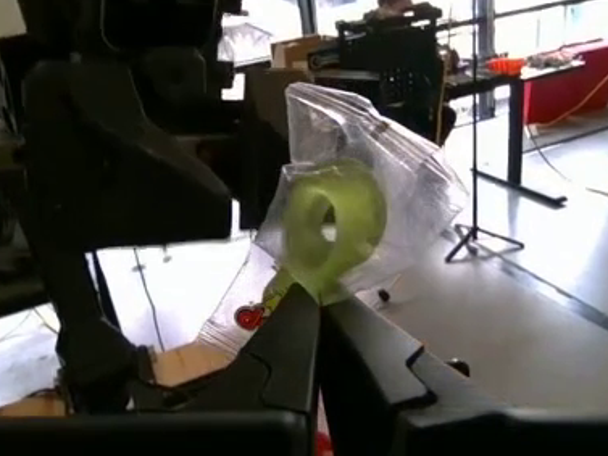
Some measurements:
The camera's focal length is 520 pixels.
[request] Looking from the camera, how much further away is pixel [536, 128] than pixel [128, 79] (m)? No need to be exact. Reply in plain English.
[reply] About 4.12 meters further away.
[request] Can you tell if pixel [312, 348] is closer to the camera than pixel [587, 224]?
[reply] Yes
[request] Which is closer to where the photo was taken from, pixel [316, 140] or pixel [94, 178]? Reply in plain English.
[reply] Pixel [316, 140], I think.
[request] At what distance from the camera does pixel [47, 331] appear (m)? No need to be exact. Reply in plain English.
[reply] Depth: 2.52 meters.
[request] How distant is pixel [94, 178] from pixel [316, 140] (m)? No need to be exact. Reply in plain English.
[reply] 0.09 meters or so.
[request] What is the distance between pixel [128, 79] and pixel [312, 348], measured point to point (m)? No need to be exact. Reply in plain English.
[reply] About 0.12 meters apart.
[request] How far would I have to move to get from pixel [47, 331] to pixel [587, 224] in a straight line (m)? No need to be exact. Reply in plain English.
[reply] ~2.83 meters
